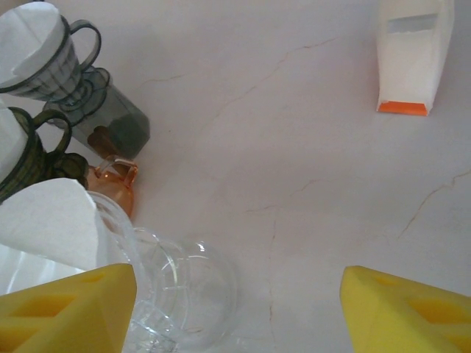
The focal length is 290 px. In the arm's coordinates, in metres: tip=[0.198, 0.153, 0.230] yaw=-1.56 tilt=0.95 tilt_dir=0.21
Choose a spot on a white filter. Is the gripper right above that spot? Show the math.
White filter: at (51, 220)
Spot straight below the gripper: (294, 305)
Error right in the image: about -0.122 m
Error up in the image: about 0.038 m
Image right, in the arm's axes = (cos(yaw), sin(yaw)) = (cos(-1.56), sin(-1.56)) = (0.011, -1.000)
Image up, in the arm's axes = (-sin(yaw), cos(yaw)) = (1.000, 0.011)
Move = error right * image right + error up * image up = -0.122 * (0.011, -1.000) + 0.038 * (1.000, 0.011) = (0.037, 0.122) m
Target = tip + move = (0.198, 0.153) + (0.037, 0.122) = (0.235, 0.275) m
Distance to move = sqrt(0.037^2 + 0.122^2) = 0.127 m
Lined up (within 0.02 m)? 0.127 >= 0.02, so no
